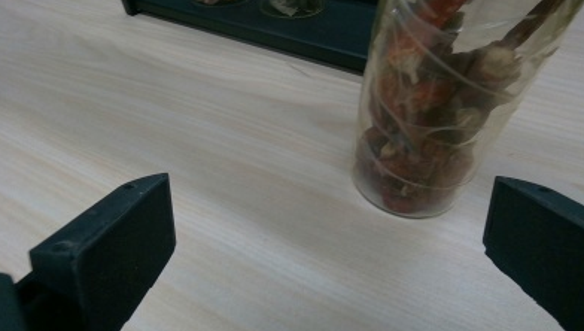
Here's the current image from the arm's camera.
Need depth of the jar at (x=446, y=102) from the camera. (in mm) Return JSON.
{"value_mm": 122}
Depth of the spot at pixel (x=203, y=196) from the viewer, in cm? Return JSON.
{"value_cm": 18.8}
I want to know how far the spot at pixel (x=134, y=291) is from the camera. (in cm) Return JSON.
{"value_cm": 7.3}
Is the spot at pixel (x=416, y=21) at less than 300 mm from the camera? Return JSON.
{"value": true}
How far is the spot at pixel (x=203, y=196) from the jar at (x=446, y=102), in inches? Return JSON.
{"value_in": 5.3}
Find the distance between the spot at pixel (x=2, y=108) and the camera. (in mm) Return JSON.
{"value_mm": 246}
